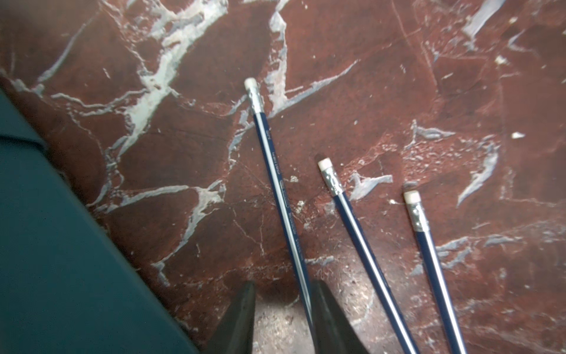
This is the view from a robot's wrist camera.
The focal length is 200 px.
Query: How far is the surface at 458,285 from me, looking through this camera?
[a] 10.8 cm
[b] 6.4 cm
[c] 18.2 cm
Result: [a]
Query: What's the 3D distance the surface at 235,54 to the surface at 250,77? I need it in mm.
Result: 17 mm
